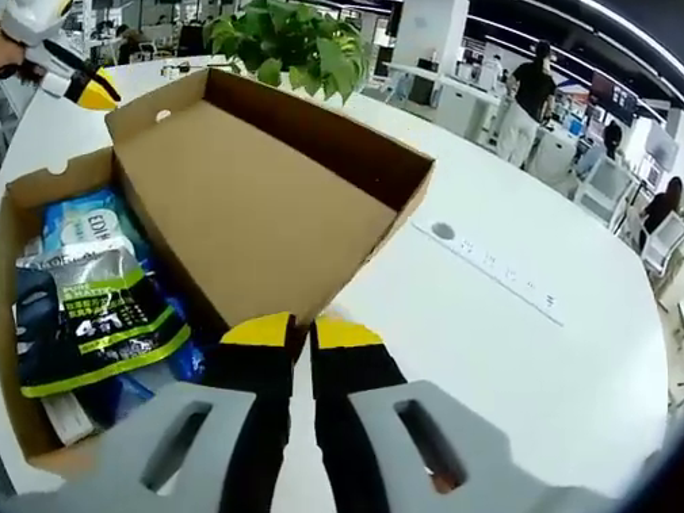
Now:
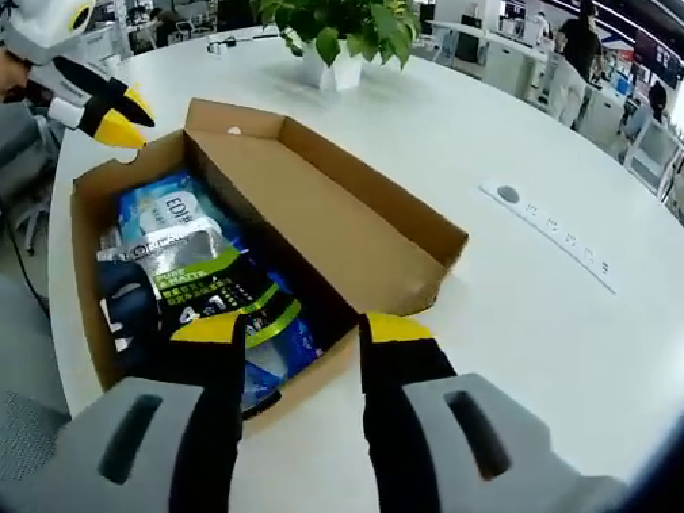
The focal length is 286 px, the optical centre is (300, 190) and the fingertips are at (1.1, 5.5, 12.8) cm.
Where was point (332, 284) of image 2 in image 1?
[219, 312]
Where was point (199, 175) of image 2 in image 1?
[121, 193]
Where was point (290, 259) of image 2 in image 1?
[186, 285]
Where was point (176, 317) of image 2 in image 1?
[73, 329]
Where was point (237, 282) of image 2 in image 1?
[137, 302]
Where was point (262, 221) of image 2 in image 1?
[164, 244]
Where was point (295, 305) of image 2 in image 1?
[185, 330]
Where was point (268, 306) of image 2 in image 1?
[161, 329]
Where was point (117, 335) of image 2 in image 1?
[20, 338]
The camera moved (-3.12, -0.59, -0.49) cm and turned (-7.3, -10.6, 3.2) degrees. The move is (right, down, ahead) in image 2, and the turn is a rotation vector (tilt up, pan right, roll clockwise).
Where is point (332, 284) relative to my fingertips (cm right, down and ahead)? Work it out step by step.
Same point in image 1: (219, 312)
Lens distortion: too large to triangulate
Depth by eye ≈ 16.5 cm
Right of the camera ≈ 1.9 cm
Down from the camera ≈ 5.7 cm
From the fingertips = (right, down, depth) - fingertips = (1.9, 5.7, 16.5) - (1.1, 5.5, 12.8) = (0.8, 0.2, 3.7) cm
Between the fingers? no
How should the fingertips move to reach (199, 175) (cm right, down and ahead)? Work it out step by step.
Same point in image 1: (121, 193)
Lens distortion: too large to triangulate
Depth by eye ≈ 32.0 cm
Right of the camera ≈ -11.8 cm
Down from the camera ≈ -1.7 cm
From the fingertips = (right, down, depth) - fingertips = (-11.8, -1.7, 32.0) - (1.1, 5.5, 12.8) = (-12.9, -7.2, 19.2) cm
Between the fingers? no
